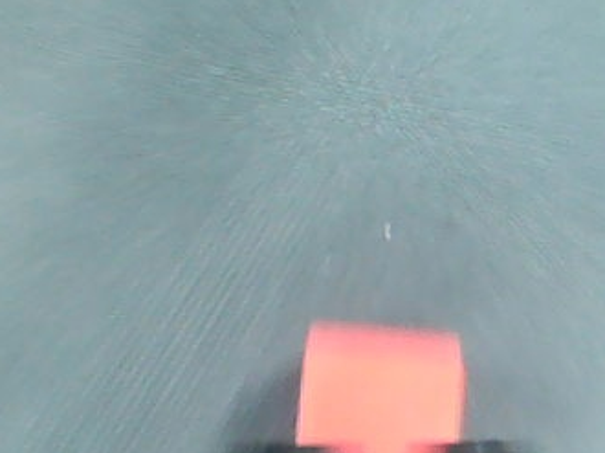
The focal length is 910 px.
What is the depth value of the point at x=413, y=77?
257 mm
How far away does the point at x=308, y=409 sit from the point where this was shot?
200 mm
How far from the camera would you say the point at x=345, y=446 is?
198 mm
Compute the depth of the point at x=136, y=338 in camera coordinates.
239 mm
Could you check if the point at x=57, y=110 is closer to the camera than 620 mm?
yes
